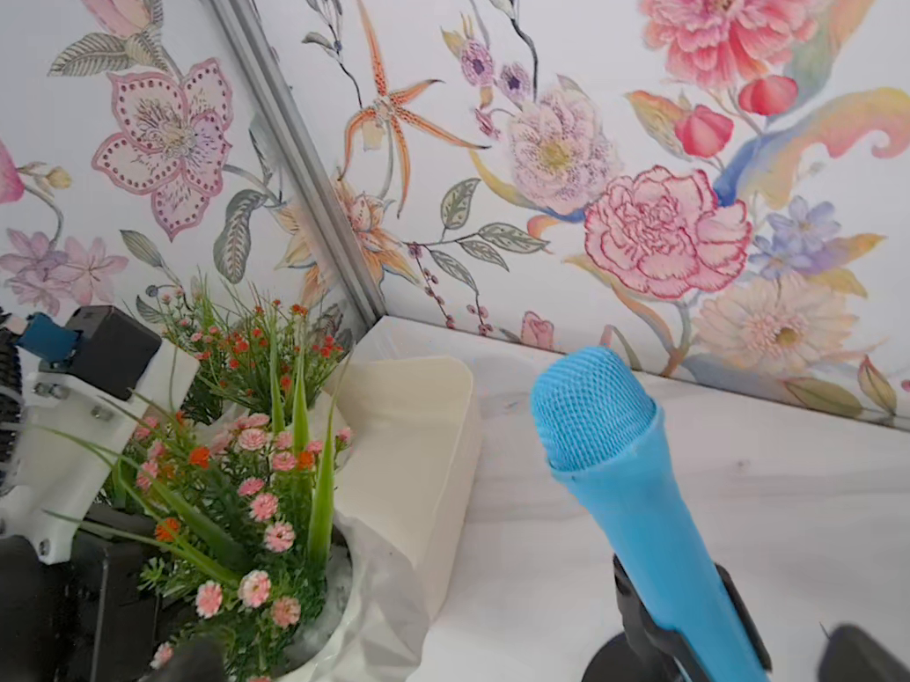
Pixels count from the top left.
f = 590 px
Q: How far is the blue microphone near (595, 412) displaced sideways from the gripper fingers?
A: 1.1 in to the right.
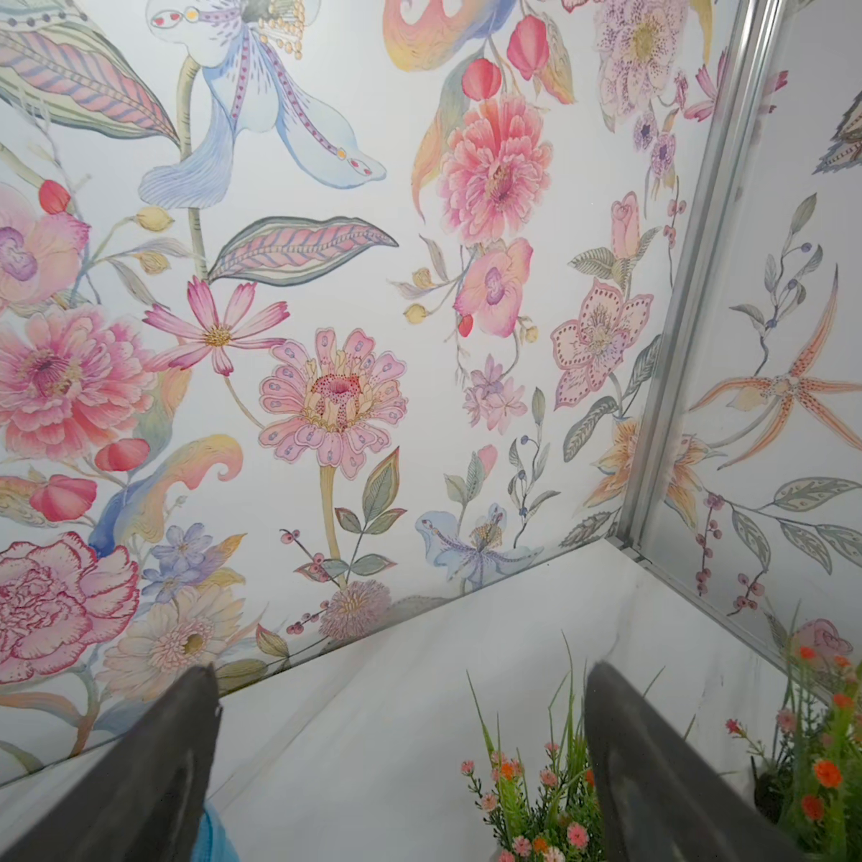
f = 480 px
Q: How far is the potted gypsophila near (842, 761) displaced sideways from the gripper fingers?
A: 8.5 in to the right.
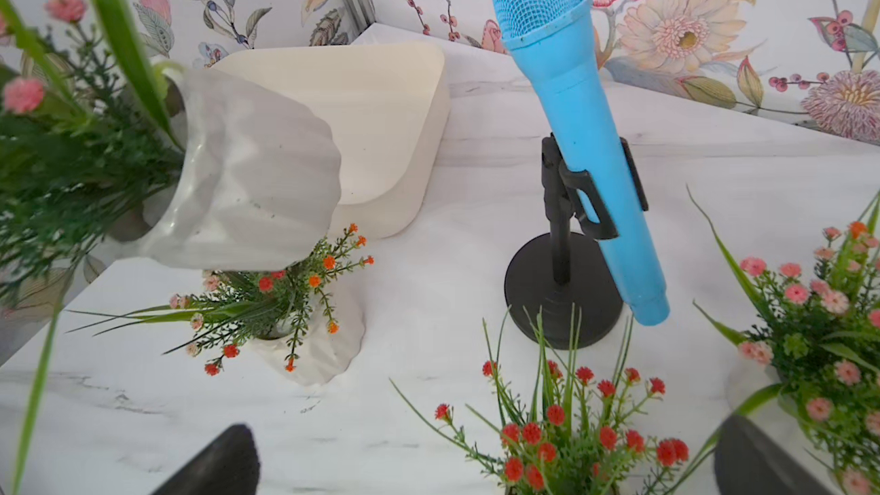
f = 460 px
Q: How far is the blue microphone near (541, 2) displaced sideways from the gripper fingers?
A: 1.1 in to the right.
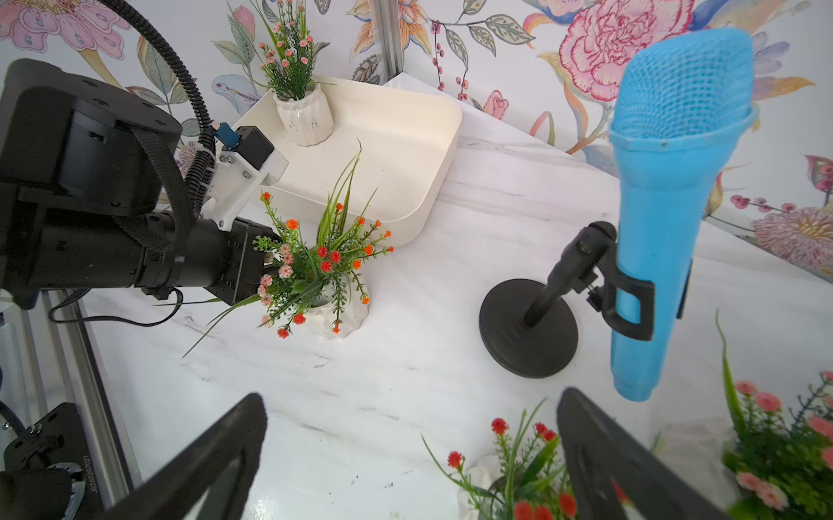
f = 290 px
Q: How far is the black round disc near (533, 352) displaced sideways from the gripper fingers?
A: 5.6 in to the right.
